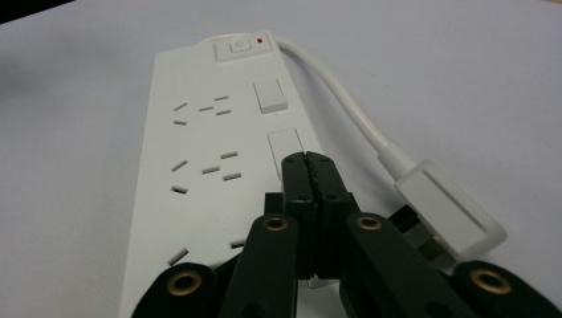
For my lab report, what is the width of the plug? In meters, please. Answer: Approx. 0.017 m.
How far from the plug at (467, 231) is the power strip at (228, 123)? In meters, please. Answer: Approx. 0.108 m.
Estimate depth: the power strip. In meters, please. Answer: Approx. 0.143 m.
